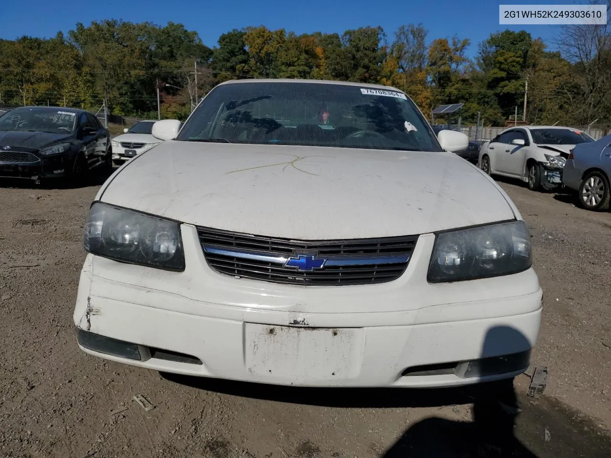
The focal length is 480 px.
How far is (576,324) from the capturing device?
11.2 ft

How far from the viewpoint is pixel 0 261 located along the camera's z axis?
4.30 metres

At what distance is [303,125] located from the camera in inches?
121

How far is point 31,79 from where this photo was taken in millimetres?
52688

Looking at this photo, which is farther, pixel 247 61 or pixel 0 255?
pixel 247 61

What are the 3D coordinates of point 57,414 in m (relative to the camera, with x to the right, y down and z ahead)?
(-1.10, 0.83, 2.14)

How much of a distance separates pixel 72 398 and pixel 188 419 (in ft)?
1.91

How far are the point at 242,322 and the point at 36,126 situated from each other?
368 inches

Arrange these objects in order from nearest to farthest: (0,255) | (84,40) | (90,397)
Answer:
(90,397), (0,255), (84,40)

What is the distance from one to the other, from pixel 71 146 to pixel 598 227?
897 cm

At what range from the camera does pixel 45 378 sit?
7.97ft

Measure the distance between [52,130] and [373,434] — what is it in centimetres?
930

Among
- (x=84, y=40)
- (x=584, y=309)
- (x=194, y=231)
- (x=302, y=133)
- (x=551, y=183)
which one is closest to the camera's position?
(x=194, y=231)

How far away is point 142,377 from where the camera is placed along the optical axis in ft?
8.18

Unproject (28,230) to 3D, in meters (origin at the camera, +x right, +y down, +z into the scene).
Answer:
(-3.21, 0.02, 5.57)

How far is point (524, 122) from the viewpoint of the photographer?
4309cm

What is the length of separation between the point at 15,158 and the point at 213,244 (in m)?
8.04

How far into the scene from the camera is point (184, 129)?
3.14m

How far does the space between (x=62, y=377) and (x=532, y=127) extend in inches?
467

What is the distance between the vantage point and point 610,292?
408cm

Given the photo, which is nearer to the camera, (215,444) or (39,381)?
(215,444)

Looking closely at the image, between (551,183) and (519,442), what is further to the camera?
(551,183)

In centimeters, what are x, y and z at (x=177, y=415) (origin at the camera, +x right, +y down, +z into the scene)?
(-58, 85, 219)
